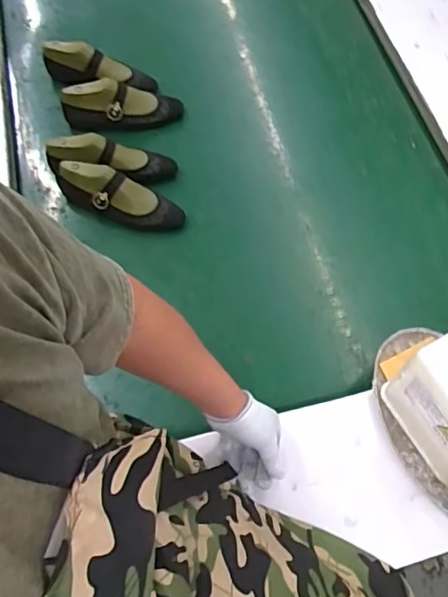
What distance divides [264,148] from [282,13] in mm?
452

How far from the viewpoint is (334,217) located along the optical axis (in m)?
1.017

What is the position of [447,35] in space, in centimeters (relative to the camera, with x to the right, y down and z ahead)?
(52.5, -61.5, 120.8)

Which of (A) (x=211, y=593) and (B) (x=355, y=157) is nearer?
(A) (x=211, y=593)

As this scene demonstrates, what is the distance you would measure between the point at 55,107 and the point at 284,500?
95.9 centimetres

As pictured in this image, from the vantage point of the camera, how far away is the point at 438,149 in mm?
1084

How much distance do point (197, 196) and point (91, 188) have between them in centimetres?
19.7

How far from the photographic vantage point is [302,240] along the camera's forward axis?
97.6 cm

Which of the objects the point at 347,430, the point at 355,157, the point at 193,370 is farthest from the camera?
the point at 355,157

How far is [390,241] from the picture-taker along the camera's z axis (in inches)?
39.18

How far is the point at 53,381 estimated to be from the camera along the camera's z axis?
30.3 centimetres

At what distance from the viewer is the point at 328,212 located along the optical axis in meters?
1.020

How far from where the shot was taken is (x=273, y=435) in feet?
2.304

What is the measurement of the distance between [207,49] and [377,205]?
73.6 cm

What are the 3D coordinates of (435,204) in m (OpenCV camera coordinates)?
(0.426, -0.188, 1.022)

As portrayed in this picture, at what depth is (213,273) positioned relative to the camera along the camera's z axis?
967mm

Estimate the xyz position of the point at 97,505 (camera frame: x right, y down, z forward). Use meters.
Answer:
(-0.073, 0.120, 0.302)

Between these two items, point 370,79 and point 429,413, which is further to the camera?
point 370,79

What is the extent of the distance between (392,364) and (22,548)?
2.041 feet

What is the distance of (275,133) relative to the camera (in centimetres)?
111.6

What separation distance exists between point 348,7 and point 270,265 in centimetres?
74.5

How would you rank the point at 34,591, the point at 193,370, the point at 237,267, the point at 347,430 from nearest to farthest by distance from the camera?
the point at 34,591 < the point at 193,370 < the point at 347,430 < the point at 237,267

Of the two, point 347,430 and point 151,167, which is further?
point 151,167
